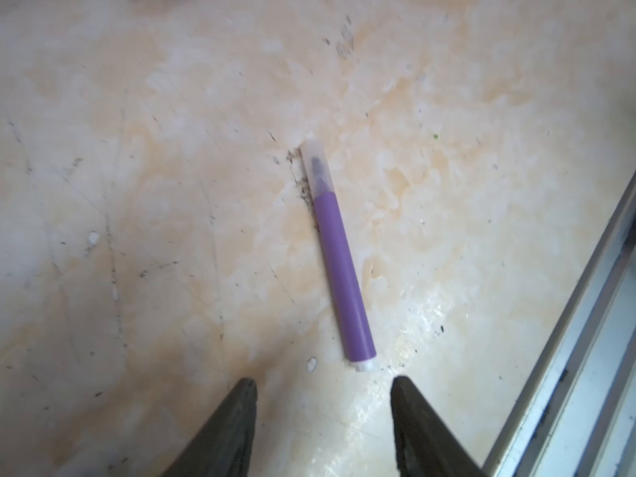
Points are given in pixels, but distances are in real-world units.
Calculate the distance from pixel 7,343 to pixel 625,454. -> 34.6 cm
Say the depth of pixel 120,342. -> 14.7 cm
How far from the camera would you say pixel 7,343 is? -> 14.1 cm
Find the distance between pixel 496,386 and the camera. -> 16.3 cm
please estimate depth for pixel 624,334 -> 18.0 cm
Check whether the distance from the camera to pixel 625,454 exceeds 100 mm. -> Yes
